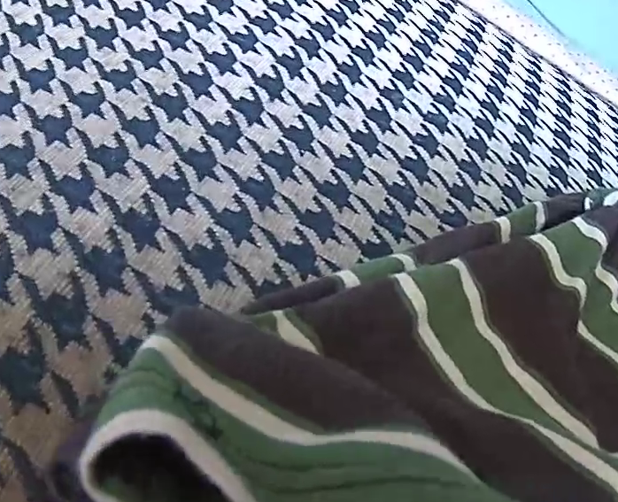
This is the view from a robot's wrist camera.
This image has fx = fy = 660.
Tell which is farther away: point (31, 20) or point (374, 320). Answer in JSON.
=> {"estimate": "point (31, 20)"}
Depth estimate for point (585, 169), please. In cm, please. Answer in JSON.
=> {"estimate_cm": 36.3}
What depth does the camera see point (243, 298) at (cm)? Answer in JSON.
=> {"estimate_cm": 19.9}
